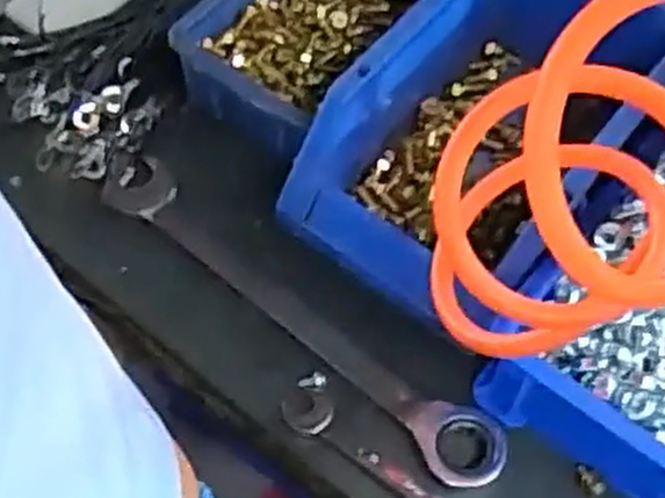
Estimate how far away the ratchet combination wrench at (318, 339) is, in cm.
42.6
